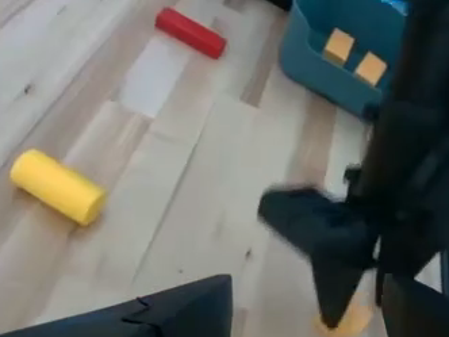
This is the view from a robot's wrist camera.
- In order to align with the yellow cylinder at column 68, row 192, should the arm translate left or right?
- The yellow cylinder at column 68, row 192 is positioned to the gripper's left.
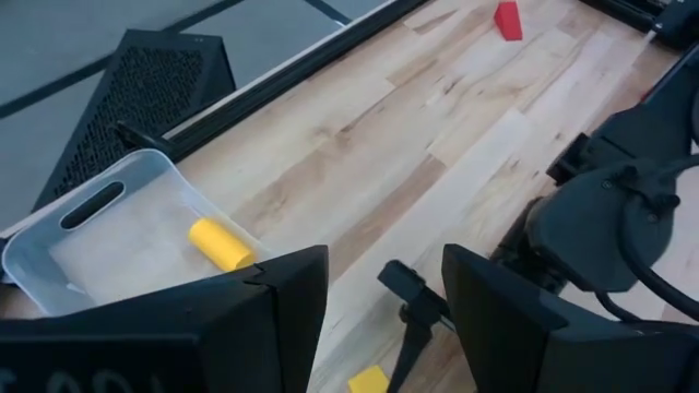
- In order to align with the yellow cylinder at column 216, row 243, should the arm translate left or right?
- The yellow cylinder at column 216, row 243 is positioned to the gripper's left.
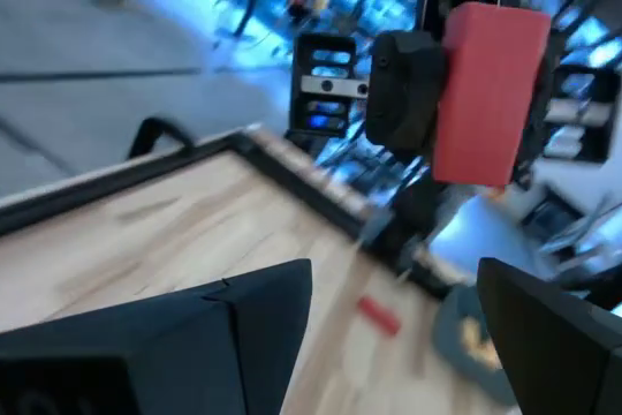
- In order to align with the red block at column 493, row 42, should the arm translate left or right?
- The red block at column 493, row 42 is positioned to the gripper's right.
